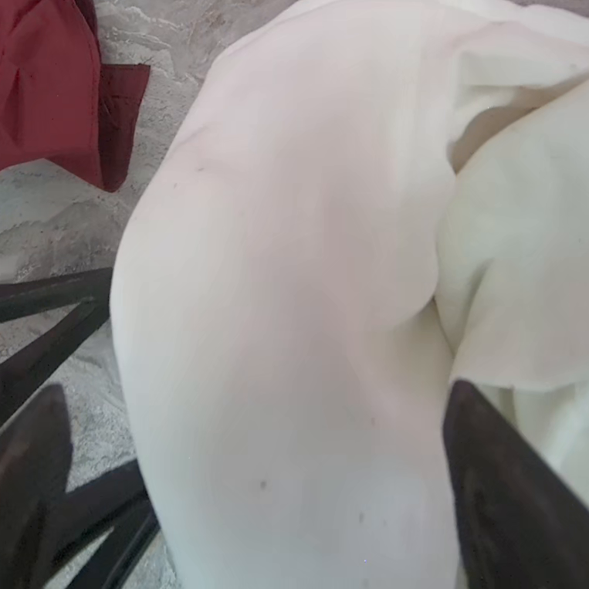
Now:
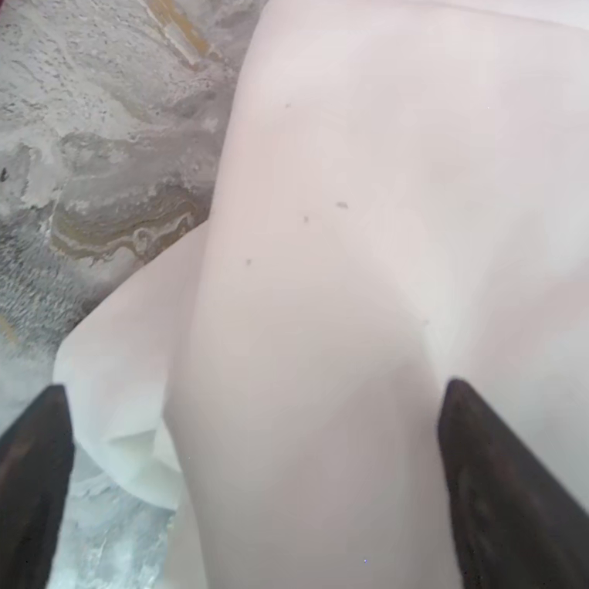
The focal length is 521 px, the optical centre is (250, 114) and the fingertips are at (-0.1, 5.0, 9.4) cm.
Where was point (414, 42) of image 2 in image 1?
[257, 67]
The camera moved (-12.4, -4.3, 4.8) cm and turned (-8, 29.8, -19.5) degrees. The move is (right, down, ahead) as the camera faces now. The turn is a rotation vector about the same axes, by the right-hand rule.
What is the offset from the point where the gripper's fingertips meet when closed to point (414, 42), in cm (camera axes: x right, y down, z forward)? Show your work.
In image 1: (257, 67)
Lens distortion: small
Without the rotation = (257, 67) rotated by (8, -29.8, 19.5) degrees = (-4, -65)
Disparity in x = -4 - 414 = -418 px
Pixels from centre = -4 - 250 = -254 px
Depth = (focal length · move right - pixels from centre · move ahead) / disparity = (521 · (-12.4) - (-254) · 4.8) / (-418) = (-6460.4 - (-1219.2)) / (-418) = -5241.2 / (-418) = 12.5 cm
Right of the camera = (x - centre x) · depth / focal length = (414 - 250) · 12.5 / 521 = 3.9 cm
Down from the camera = (y - centre y) · depth / focal length = (42 - 114) · 12.5 / 521 = -1.7 cm
From the fingertips = (right, down, depth) - fingertips = (3.9, -1.7, 12.5) - (-0.1, 5.0, 9.4) = (4.0, -6.7, 3.1) cm
Would closing now pinch that exact spot? no
